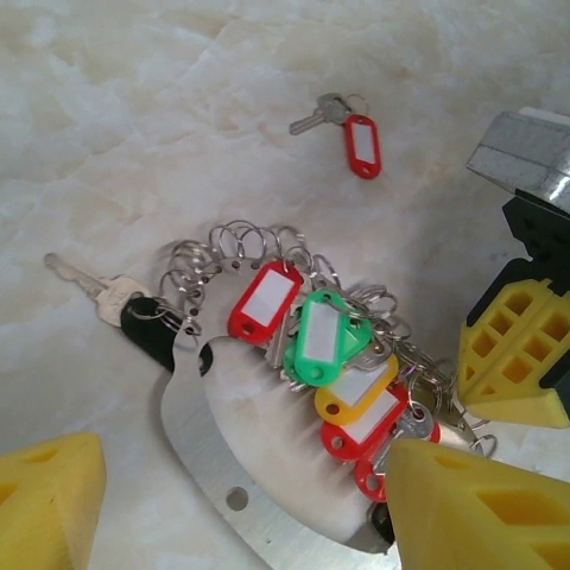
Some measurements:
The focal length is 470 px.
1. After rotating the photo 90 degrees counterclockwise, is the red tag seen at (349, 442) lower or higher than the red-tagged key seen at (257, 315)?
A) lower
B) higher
B
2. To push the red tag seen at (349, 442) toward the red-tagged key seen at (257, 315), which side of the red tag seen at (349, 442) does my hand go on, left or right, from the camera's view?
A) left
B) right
B
